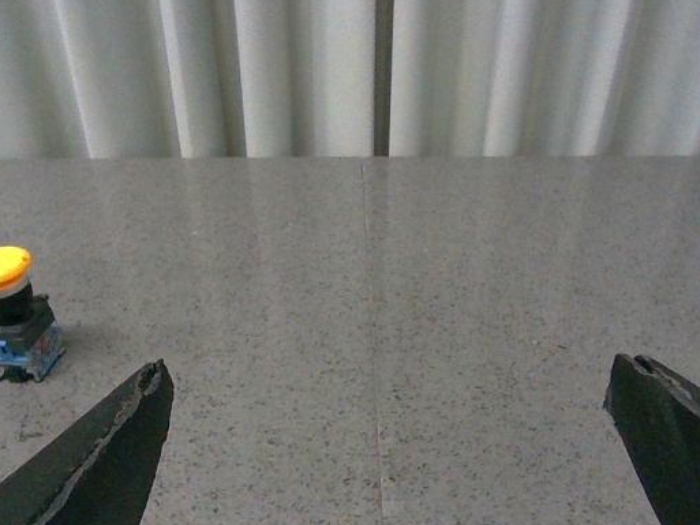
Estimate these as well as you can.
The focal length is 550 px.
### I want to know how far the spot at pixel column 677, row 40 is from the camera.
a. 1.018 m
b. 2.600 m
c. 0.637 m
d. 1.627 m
c

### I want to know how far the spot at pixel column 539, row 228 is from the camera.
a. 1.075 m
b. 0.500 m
b

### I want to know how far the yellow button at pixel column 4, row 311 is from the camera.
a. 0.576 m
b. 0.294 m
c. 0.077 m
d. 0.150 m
b

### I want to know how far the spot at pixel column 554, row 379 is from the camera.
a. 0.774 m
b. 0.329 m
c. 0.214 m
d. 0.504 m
b

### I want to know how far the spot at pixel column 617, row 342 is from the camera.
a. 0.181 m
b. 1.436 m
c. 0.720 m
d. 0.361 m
d

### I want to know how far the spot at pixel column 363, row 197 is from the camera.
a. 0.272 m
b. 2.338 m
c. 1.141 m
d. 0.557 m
d

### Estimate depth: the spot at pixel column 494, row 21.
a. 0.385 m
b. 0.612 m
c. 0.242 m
b

